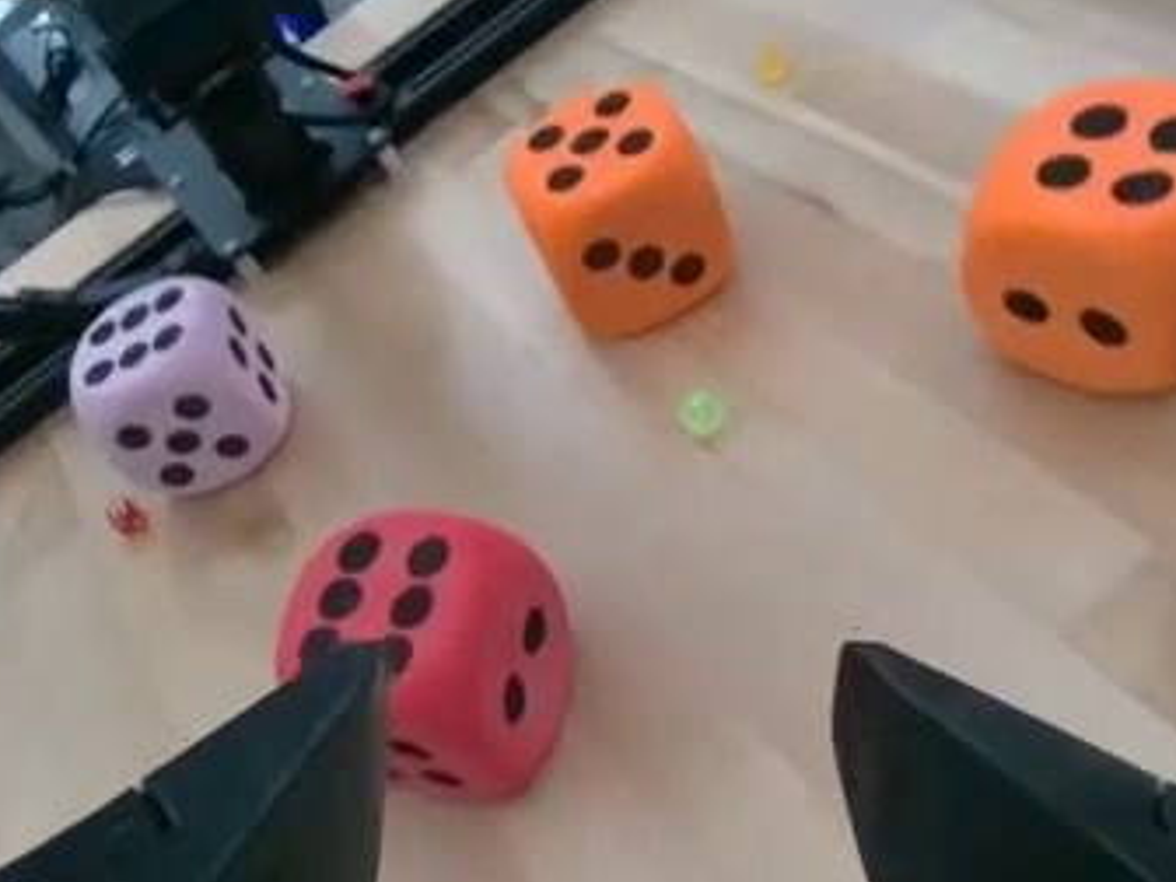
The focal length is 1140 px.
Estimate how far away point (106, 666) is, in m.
0.538
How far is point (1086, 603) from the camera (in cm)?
37.5
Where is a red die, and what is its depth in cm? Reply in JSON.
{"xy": [421, 579], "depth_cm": 38.4}
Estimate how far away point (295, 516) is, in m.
0.546
